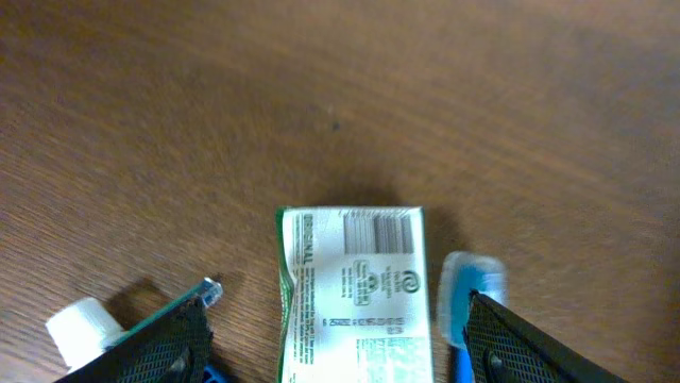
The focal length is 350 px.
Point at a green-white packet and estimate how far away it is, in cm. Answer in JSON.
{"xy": [353, 270], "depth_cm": 12.4}
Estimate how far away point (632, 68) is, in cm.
18.5
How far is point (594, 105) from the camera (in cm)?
17.9
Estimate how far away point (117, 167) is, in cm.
16.0
